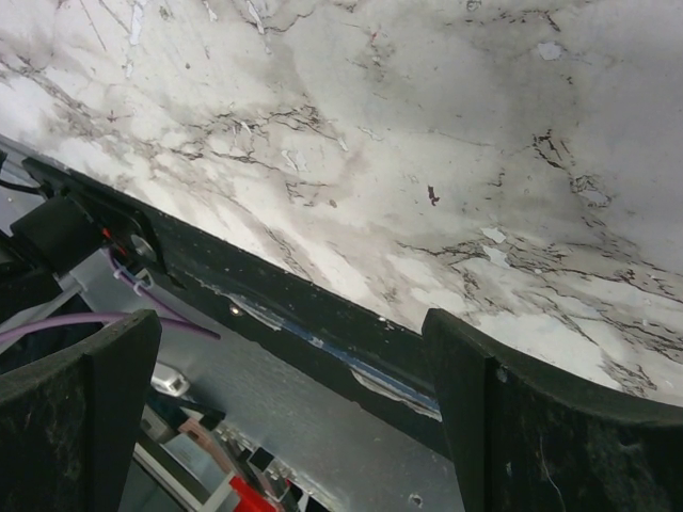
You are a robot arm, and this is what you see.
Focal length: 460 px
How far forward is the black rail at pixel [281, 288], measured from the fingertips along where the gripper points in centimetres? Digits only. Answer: 10.2
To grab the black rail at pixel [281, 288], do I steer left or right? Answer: left
